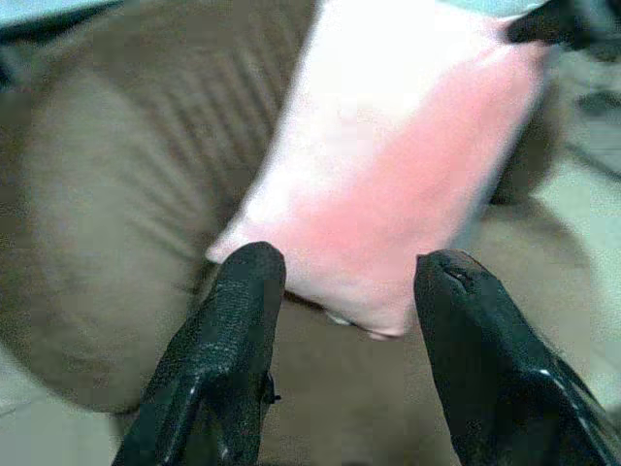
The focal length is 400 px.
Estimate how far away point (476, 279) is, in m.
0.08
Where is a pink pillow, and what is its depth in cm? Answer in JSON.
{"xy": [410, 99], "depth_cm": 42.6}
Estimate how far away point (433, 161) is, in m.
0.43
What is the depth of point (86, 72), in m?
0.51
